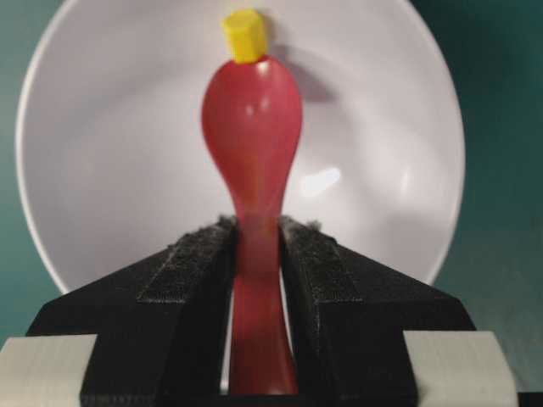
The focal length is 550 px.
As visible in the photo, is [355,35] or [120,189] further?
[120,189]

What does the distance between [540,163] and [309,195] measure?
9.7 cm

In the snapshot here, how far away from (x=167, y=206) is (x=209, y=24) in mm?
78

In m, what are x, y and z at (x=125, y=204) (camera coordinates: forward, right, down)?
(0.228, -0.059, -0.003)

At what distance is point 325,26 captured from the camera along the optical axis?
0.20m

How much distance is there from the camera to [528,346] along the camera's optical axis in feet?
0.79

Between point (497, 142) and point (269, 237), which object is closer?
point (269, 237)

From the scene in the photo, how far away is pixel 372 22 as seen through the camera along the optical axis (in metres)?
0.18

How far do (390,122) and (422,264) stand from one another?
5.4 centimetres

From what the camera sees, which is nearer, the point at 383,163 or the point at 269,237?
the point at 269,237

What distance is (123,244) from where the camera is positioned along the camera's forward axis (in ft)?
0.73

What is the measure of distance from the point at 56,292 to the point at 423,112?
198 mm

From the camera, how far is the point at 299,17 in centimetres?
19.6

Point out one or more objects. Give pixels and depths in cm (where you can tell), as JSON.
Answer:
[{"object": "block", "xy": [244, 36], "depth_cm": 18.6}, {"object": "spoon", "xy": [253, 127]}]

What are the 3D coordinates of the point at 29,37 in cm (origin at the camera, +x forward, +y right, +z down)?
(26.0, -11.3, -8.2)

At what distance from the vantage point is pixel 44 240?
0.20 m

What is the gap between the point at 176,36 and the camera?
0.688 feet

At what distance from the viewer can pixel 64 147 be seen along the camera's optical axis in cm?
20.6
